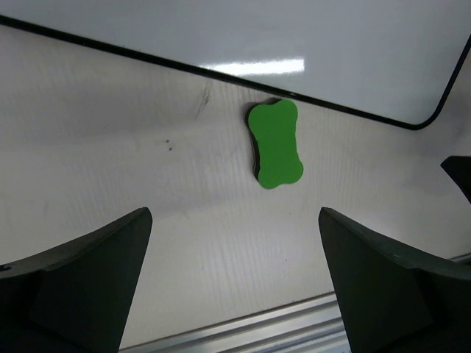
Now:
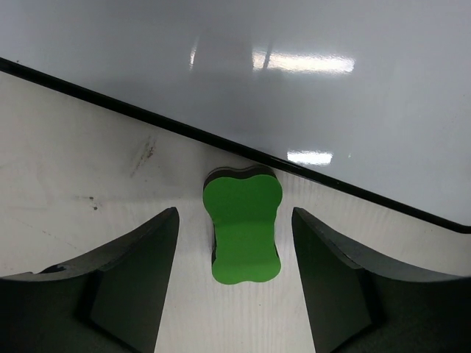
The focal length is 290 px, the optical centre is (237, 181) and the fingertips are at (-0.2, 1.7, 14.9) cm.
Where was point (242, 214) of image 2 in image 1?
[273, 132]
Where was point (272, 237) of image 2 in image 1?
[295, 145]
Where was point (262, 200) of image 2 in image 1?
[285, 119]
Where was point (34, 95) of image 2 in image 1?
[129, 67]
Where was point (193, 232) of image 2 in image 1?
[238, 159]
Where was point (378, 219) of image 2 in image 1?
[359, 129]
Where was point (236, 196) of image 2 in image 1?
[268, 119]
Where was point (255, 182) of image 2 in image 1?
[280, 105]
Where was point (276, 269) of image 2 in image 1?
[300, 171]
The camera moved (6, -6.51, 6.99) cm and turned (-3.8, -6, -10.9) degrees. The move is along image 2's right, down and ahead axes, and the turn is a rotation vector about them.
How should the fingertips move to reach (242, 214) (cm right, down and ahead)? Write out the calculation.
Match in image 1: (273, 132)
Lens distortion: small
Without the rotation = (273, 132) rotated by (3.8, 6, 10.9) degrees = (316, 122)
Disparity in y = 122 - 214 = -92 px
Pixels from centre = 122 - 181 = -59 px
Depth = (focal length * move down - pixels from centre * move ahead) / disparity = (290 * (-6.51) - (-59) * 6.99) / (-92) = (-1887.9 - (-412.41)) / (-92) = -1475.49 / (-92) = 16.0 cm
Right of the camera = (x - centre x) * depth / focal length = (242 - 237) * 16.0 / 290 = 0.3 cm
Down from the camera = (y - centre y) * depth / focal length = (214 - 181) * 16.0 / 290 = 1.8 cm
From the fingertips = (right, down, depth) - fingertips = (0.3, 1.8, 16.0) - (-0.2, 1.7, 14.9) = (0.5, 0.1, 1.1) cm
Between the fingers? maybe
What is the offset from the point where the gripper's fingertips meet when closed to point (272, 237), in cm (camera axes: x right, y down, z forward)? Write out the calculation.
Match in image 1: (295, 145)
Lens distortion: small
Without the rotation = (295, 145) rotated by (3.8, 6, 10.9) degrees = (336, 139)
Disparity in y = 139 - 237 = -98 px
Pixels from centre = 139 - 181 = -42 px
Depth = (focal length * move down - pixels from centre * move ahead) / disparity = (290 * (-6.51) - (-42) * 6.99) / (-98) = (-1887.9 - (-293.58)) / (-98) = -1594.32 / (-98) = 16.3 cm
Right of the camera = (x - centre x) * depth / focal length = (272 - 237) * 16.3 / 290 = 2.0 cm
Down from the camera = (y - centre y) * depth / focal length = (237 - 181) * 16.3 / 290 = 3.1 cm
From the fingertips = (right, down, depth) - fingertips = (2.0, 3.1, 16.3) - (-0.2, 1.7, 14.9) = (2.2, 1.4, 1.4) cm
Between the fingers? no
